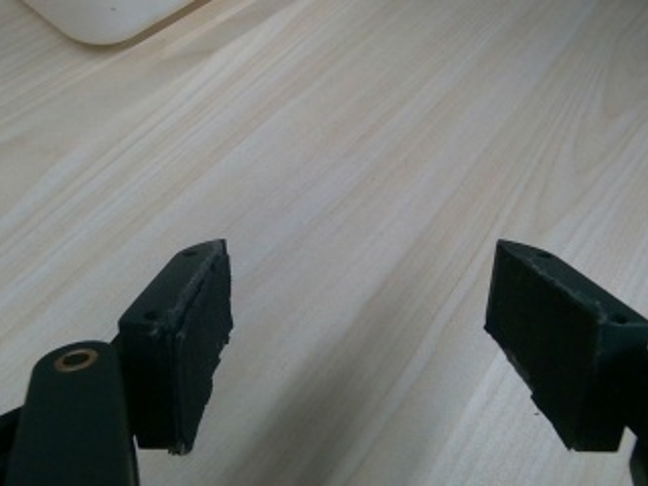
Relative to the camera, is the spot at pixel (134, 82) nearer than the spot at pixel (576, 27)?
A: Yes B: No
A
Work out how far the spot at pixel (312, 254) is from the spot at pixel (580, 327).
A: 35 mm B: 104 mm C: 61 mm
B
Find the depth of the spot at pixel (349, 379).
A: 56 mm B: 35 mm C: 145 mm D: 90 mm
C
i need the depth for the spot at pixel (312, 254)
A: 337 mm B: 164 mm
B
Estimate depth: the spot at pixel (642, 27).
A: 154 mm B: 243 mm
B
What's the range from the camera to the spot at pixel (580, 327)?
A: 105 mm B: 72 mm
B
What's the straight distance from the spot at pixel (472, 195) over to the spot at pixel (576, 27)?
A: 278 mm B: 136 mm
B
